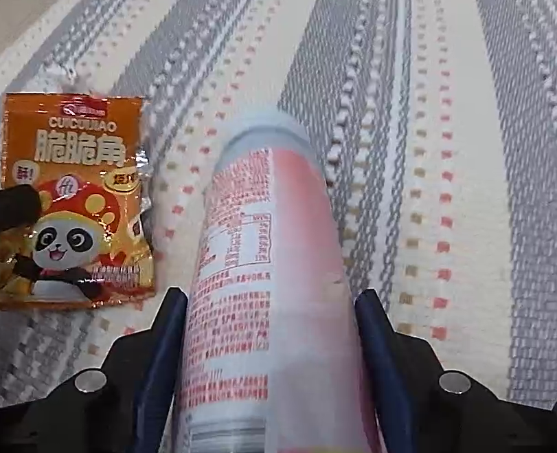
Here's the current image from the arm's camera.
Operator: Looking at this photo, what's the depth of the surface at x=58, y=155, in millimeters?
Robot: Around 184mm
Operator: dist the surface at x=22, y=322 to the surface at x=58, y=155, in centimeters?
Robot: Around 8.5cm
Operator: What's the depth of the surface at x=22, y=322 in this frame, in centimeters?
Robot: Around 18.0cm
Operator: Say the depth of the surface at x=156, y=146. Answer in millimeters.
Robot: Around 228mm
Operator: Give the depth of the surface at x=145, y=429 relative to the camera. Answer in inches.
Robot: Around 3.0in
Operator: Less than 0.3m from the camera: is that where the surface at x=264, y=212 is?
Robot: Yep
